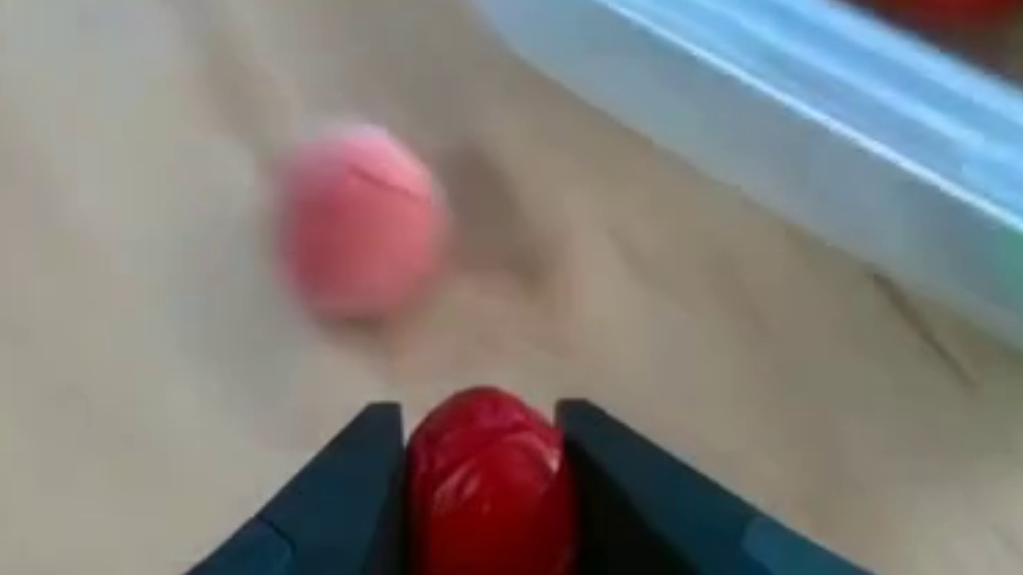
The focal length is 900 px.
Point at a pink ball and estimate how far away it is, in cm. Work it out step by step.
Location: (363, 219)
Edges: (364, 125), (364, 322)
Span in the image = 322 - 125 = 197 px
True span ≈ 3.2 cm
Depth = focal length * true span / span in the image = 900 * 3.2 / 197 = 14.6 cm
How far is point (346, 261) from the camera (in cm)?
14.1
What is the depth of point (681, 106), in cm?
14.6
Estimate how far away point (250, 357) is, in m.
0.159
